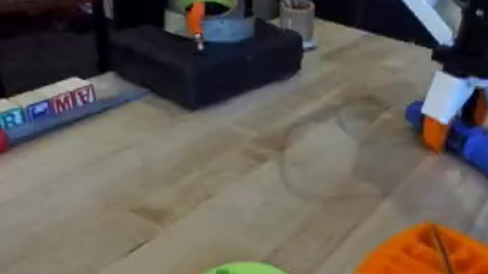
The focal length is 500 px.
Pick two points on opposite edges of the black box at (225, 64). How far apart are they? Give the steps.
Real size ≈ 26.6 cm
Endpoints: (115, 71), (302, 60)
Size in the image = √((302 - 115)² + (71 - 60)²) = 187 px
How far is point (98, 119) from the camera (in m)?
0.603
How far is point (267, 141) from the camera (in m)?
0.599
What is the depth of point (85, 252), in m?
0.415
